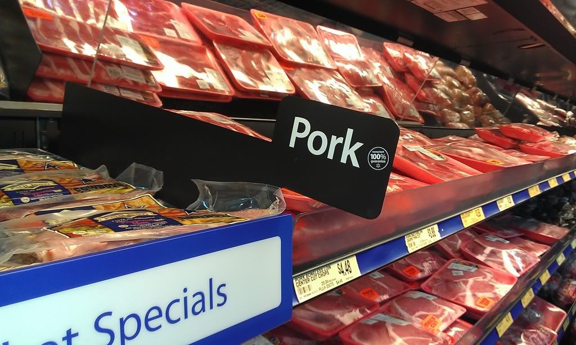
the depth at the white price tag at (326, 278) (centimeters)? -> 74.1 centimeters
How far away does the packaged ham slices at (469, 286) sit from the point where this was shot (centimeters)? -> 139.6 centimeters
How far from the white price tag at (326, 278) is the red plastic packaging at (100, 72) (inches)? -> 21.6 inches
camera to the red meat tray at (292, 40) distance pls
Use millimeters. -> 1337 millimeters
